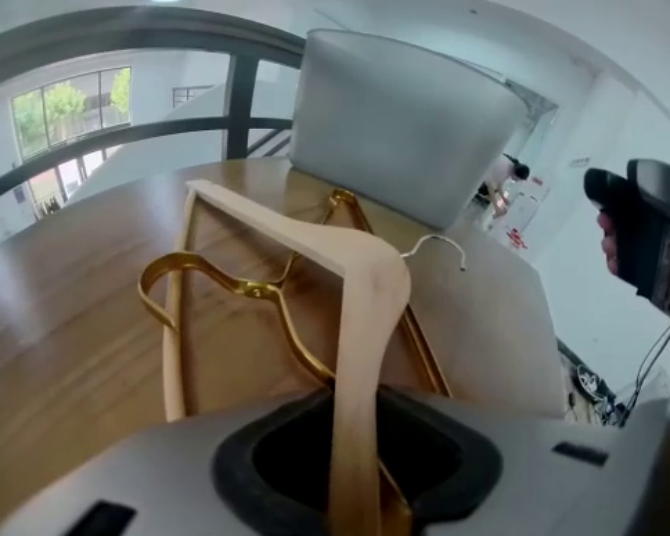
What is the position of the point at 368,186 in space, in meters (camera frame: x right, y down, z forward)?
(0.054, -0.135, 0.329)

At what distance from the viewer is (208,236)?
6.94 inches

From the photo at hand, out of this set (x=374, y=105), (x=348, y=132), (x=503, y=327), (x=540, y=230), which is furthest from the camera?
(x=540, y=230)

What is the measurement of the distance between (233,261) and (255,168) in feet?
0.83

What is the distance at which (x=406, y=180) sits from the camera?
30.0 cm

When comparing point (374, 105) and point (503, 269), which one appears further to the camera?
point (503, 269)

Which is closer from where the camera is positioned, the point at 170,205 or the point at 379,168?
the point at 170,205

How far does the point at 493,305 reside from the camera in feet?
0.70

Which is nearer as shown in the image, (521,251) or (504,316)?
(504,316)

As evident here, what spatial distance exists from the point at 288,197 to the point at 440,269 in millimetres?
222

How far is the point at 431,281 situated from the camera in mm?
216

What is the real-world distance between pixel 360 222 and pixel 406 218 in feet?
0.36

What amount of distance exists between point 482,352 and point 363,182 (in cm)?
29.3

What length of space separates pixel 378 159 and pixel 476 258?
22.0cm

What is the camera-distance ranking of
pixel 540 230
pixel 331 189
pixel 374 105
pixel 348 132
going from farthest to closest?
pixel 540 230 → pixel 331 189 → pixel 348 132 → pixel 374 105

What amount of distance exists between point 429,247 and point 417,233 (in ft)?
0.11

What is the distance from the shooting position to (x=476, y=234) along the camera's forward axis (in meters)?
0.38

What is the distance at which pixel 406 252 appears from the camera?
247 mm

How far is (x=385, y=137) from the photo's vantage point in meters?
0.28

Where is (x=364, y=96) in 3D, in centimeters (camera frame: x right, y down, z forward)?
(3.8, -24.6, 25.2)

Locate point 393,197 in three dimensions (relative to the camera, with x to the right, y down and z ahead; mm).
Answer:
(94, -116, 323)

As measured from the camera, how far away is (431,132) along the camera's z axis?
0.806ft

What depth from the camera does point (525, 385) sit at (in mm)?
134
